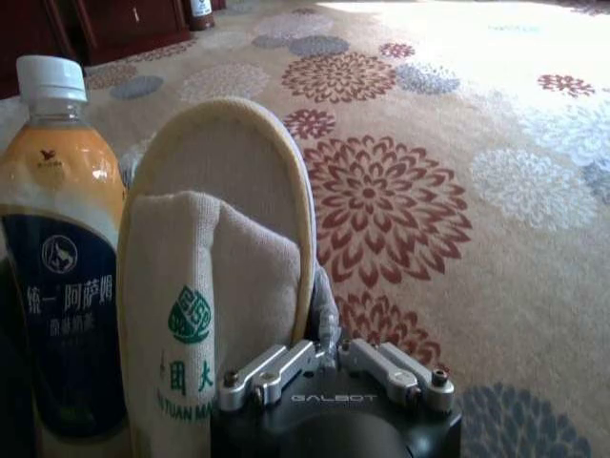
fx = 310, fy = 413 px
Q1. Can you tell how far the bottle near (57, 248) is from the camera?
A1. 16.5 cm

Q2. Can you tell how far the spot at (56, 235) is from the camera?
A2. 16.4 cm

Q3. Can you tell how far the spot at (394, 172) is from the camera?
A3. 99.5 cm

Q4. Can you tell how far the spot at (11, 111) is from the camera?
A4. 138.9 cm

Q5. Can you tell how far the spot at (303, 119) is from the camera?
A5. 124.4 cm

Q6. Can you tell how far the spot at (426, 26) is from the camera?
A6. 201.7 cm

